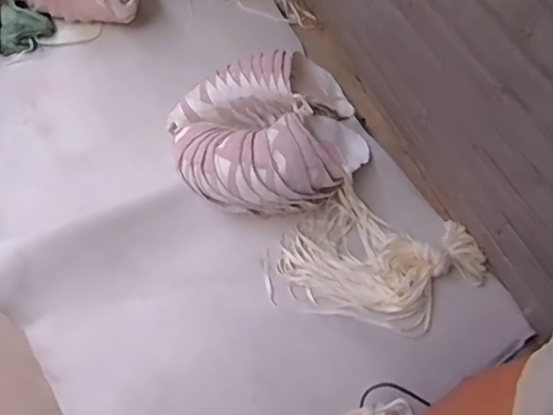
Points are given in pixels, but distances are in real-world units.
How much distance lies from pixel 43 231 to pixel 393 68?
0.751m

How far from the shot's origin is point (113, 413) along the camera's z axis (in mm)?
879

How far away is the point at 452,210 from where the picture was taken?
100.2 centimetres

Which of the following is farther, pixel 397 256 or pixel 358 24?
pixel 358 24

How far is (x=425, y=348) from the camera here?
88.6 cm

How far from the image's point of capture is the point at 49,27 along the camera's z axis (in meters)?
1.323

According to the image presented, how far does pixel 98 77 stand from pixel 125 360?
72.4 centimetres

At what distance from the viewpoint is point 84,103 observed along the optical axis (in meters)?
1.246

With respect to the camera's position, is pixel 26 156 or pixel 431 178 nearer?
pixel 431 178

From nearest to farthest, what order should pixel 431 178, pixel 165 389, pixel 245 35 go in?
pixel 165 389, pixel 431 178, pixel 245 35

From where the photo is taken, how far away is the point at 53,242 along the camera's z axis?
976mm

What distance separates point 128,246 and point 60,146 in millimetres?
343

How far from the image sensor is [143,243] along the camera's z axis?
1009 mm

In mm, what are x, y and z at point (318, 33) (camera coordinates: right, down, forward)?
(104, -429, 1257)

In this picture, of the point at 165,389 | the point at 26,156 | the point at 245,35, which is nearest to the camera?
the point at 165,389

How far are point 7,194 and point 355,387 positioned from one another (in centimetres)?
80.1

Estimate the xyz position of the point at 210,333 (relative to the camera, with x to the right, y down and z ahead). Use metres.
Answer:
(-0.123, 0.234, 0.943)

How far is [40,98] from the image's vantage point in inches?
49.35

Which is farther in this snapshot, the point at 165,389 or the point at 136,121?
the point at 136,121

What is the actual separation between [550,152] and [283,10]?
86.9 cm

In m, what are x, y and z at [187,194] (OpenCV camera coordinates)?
(-0.182, -0.026, 1.038)

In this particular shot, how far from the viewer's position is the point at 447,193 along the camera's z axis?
999 mm

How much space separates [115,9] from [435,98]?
79.5 cm
